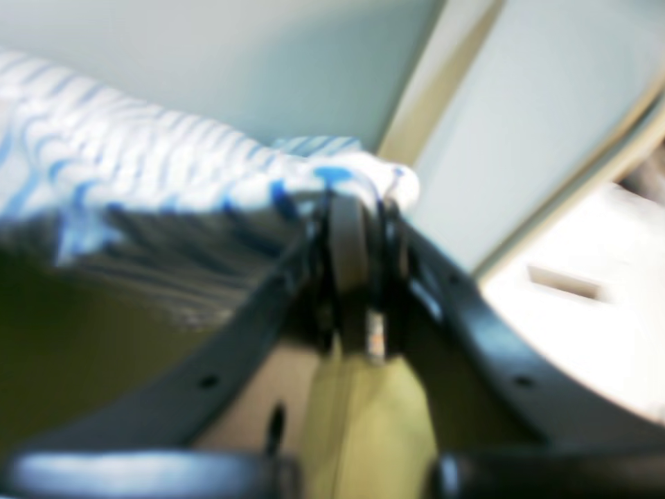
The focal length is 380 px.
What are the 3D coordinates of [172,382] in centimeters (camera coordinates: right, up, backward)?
(-2.4, -2.0, -6.0)

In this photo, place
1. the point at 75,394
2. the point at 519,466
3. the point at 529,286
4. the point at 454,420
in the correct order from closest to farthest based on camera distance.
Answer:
1. the point at 519,466
2. the point at 454,420
3. the point at 75,394
4. the point at 529,286

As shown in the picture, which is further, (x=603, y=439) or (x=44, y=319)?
(x=44, y=319)

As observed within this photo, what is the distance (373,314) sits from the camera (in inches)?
3.88

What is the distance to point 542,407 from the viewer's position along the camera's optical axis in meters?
0.049

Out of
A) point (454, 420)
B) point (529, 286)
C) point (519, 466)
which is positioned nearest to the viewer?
point (519, 466)

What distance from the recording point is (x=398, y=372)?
0.496 meters

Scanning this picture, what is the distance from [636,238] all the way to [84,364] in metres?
1.278

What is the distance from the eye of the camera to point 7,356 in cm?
40.0

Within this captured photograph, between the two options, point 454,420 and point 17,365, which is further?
point 17,365

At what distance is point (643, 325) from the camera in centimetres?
75.3

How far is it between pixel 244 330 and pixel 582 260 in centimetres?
98.6

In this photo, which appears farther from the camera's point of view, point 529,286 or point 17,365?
point 529,286

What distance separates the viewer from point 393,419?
0.452 metres

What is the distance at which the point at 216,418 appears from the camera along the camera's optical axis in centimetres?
5.3

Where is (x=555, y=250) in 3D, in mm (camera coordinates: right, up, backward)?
(517, -2, -833)

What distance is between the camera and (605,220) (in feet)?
3.335

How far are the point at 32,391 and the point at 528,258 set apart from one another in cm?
81.6

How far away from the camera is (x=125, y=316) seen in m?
0.458

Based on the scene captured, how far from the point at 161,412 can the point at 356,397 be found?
1.434ft

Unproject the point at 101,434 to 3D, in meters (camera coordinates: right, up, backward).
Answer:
(-0.029, -0.023, -0.051)

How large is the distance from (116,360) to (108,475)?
44.6 cm

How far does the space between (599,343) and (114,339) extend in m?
0.786
